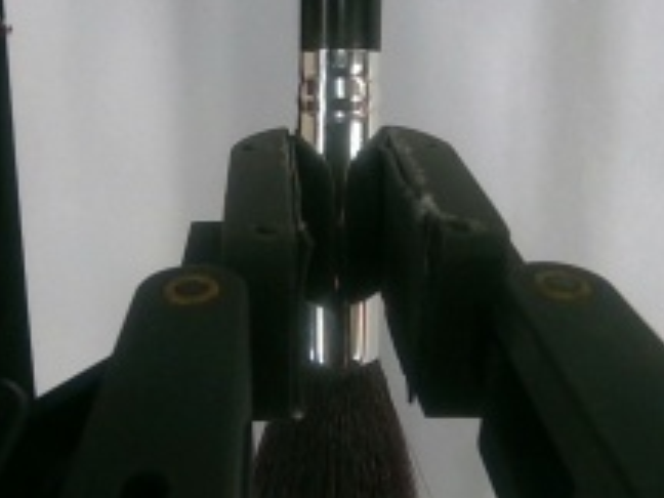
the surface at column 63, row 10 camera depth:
17.4 cm
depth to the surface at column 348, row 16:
8.3 cm
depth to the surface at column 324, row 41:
8.3 cm
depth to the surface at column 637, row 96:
14.2 cm
